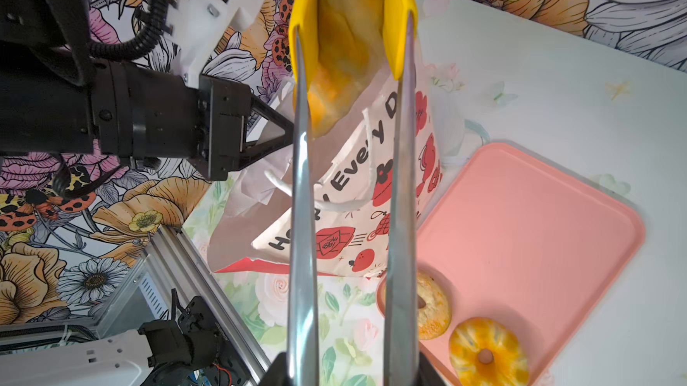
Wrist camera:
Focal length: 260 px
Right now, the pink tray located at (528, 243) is 35.1 centimeters from the gripper tips.
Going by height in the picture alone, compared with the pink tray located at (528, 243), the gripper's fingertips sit lower.
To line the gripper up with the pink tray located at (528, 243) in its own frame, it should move 23.8 centimeters right and 10.3 centimeters down.
